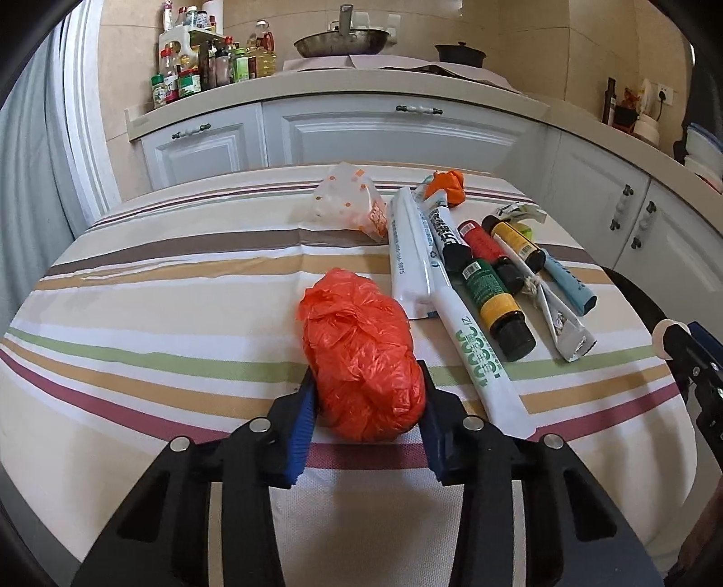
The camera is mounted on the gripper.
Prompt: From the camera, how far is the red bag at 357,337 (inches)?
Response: The red bag at 357,337 sits about 3.9 inches away.

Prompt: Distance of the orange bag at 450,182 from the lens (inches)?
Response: Somewhere near 10.1 inches.

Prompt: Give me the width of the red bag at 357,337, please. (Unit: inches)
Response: Somewhere near 1.6 inches.

